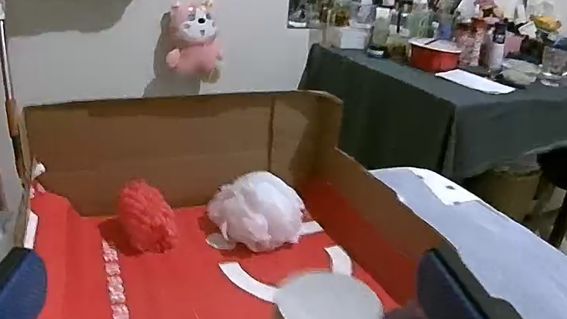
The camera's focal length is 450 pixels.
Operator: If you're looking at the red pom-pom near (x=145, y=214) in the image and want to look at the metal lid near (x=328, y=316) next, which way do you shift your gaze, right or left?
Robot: Right
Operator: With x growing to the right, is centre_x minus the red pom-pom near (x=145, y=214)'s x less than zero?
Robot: No
